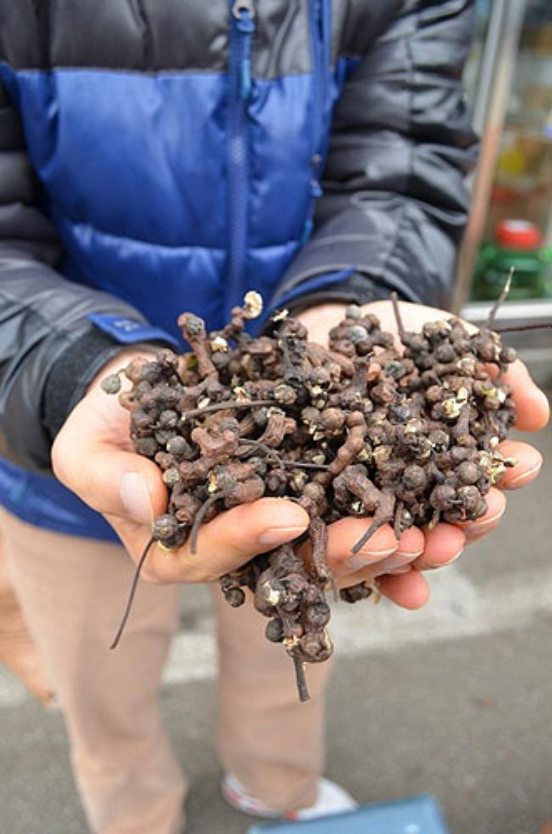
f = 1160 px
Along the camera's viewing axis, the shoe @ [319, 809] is 118.4cm out.
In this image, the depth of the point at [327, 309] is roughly 93.5cm.
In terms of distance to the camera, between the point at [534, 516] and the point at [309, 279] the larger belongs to the point at [534, 516].
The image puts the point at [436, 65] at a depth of 99.0cm.
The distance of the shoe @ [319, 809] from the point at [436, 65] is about 73.5cm.
